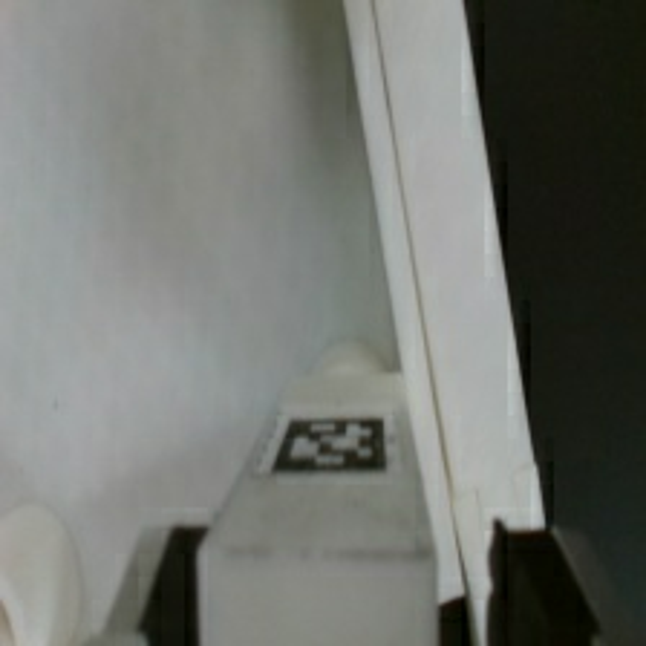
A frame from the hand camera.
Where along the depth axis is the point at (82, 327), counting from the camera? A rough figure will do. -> I'd estimate 15 cm.
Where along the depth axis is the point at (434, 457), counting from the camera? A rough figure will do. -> I'd estimate 12 cm.
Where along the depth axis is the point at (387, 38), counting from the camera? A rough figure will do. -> I'd estimate 11 cm.
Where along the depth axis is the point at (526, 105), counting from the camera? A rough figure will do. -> I'd estimate 14 cm.
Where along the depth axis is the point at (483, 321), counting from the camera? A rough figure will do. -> I'd estimate 12 cm.
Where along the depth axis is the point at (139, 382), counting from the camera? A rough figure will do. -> I'd estimate 15 cm.
